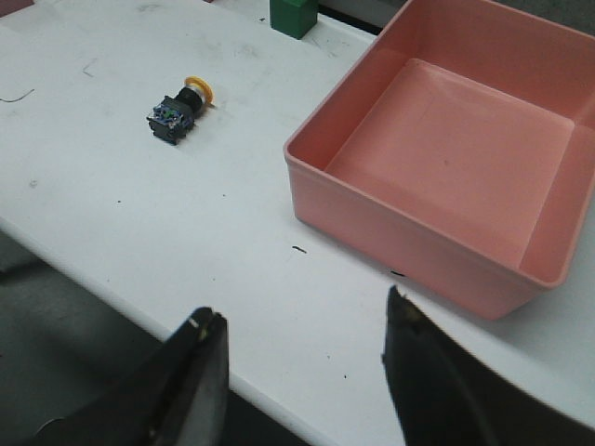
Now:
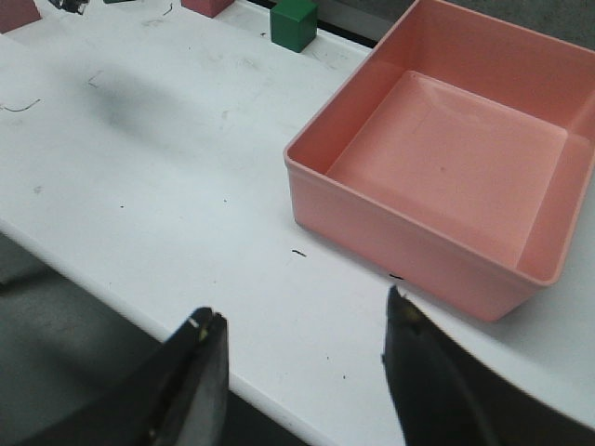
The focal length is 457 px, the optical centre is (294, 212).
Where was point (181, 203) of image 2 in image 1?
[179, 198]
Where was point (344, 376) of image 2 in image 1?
[345, 376]
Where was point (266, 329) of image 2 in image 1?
[266, 328]
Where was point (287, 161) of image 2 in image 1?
[287, 156]
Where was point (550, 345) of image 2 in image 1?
[553, 344]
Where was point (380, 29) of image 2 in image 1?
[385, 15]
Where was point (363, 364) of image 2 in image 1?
[363, 364]
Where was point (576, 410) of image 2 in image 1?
[579, 410]
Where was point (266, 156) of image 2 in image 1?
[265, 149]
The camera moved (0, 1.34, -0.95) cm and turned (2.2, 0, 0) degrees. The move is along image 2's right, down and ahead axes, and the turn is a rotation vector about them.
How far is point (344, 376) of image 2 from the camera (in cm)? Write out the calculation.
Match in image 1: (345, 376)
Lens distortion: small
Corrected for the turn = (345, 376) rotated by (-2.2, 0, 0) degrees = (346, 396)
Shift in y = 396 - 376 = 20 px
Pixels from centre = 396 - 212 = 184 px
Depth = (focal length × move down - pixels from centre × move ahead) / shift = (457 × 1.34 - 184 × (-0.95)) / 20 = (612.38 - (-174.8)) / 20 = 787.18 / 20 = 39.4 cm
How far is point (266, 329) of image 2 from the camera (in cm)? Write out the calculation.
Match in image 1: (266, 328)
Lens distortion: small
Corrected for the turn = (266, 328) rotated by (-2.2, 0, 0) degrees = (266, 347)
Shift in y = 347 - 329 = 18 px
Pixels from centre = 347 - 212 = 135 px
Depth = (focal length × move down - pixels from centre × move ahead) / shift = (457 × 1.34 - 135 × (-0.95)) / 18 = (612.38 - (-128.25)) / 18 = 740.63 / 18 = 41.1 cm
